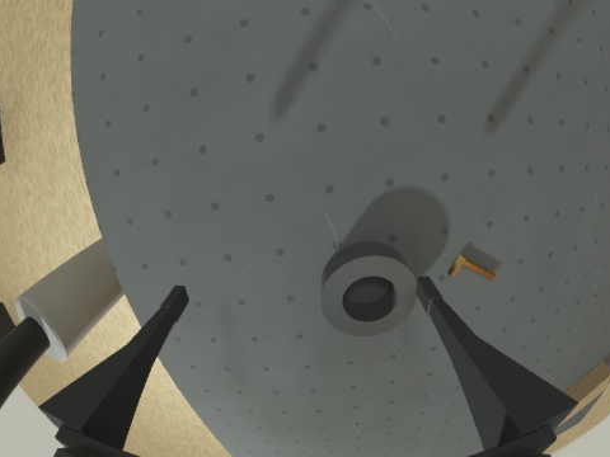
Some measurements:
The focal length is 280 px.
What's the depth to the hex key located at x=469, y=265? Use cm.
15.6 cm

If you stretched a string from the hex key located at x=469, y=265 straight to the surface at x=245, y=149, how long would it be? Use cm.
15.3 cm

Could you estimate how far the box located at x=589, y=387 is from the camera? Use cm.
19.7 cm

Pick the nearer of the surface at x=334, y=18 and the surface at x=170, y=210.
The surface at x=334, y=18

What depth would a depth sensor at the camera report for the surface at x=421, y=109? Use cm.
13.1 cm

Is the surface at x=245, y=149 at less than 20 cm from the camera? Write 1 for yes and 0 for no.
1

